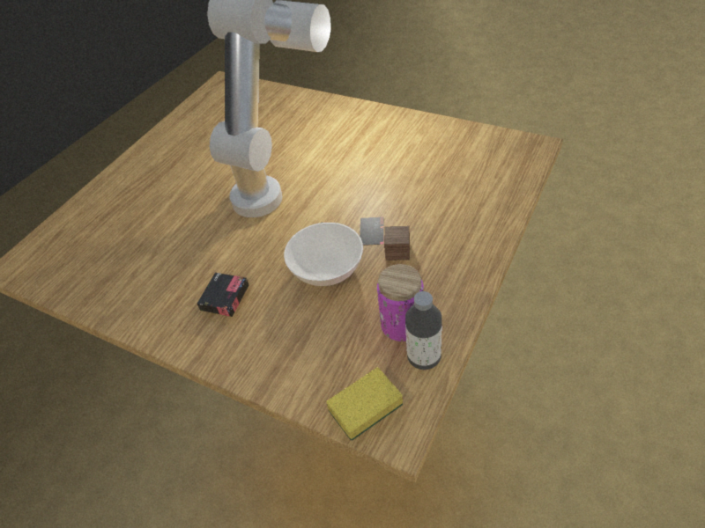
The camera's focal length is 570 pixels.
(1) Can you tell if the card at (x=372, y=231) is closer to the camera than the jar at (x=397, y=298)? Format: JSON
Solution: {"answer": false}
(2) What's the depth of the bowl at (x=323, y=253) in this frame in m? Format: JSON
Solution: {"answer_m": 1.245}
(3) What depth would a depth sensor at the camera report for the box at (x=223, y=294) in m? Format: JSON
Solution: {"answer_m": 1.170}
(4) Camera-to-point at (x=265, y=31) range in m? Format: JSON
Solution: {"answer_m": 1.160}
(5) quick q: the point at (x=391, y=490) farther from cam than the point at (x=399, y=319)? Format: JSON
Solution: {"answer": true}
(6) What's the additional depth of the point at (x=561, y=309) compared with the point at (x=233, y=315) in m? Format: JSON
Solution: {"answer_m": 1.005}
